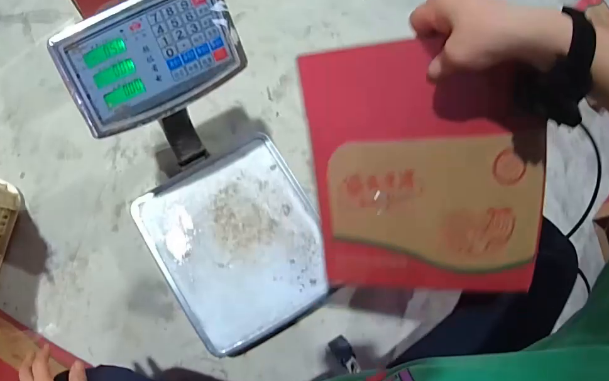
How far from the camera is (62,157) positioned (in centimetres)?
73.3

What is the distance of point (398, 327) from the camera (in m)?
0.796

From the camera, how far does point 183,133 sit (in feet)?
2.383

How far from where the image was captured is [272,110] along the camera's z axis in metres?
0.841

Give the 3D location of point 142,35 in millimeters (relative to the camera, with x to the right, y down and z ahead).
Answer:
(-199, -193, 424)

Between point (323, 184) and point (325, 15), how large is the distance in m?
0.633

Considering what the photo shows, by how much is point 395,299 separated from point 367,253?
0.418 metres

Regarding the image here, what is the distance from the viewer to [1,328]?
57.3cm

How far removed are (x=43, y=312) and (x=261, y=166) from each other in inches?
22.38

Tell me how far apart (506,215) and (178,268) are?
0.533 meters

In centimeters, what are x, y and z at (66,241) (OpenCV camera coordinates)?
(-49.5, 12.8, 70.8)

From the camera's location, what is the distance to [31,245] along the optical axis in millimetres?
693

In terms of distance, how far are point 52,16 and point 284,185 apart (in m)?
0.760

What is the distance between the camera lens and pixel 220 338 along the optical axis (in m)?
0.648

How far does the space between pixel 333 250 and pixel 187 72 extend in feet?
0.973

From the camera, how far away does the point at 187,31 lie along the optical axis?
452 millimetres

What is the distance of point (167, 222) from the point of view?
2.195ft

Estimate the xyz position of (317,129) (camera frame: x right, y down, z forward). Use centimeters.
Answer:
(1.4, -6.5, 41.4)
